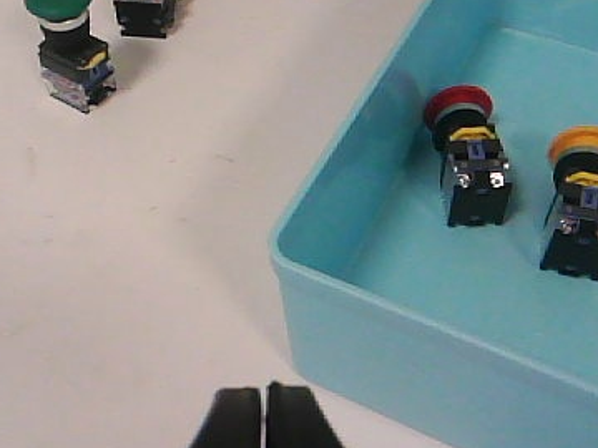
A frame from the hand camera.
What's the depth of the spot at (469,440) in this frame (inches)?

approximately 14 inches

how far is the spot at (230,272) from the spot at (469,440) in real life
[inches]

approximately 6 inches

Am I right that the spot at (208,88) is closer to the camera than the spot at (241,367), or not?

no

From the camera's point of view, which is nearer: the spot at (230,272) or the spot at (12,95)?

the spot at (230,272)

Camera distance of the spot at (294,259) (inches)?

approximately 14 inches

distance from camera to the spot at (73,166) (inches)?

approximately 19 inches

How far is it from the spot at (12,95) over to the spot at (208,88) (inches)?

approximately 5 inches

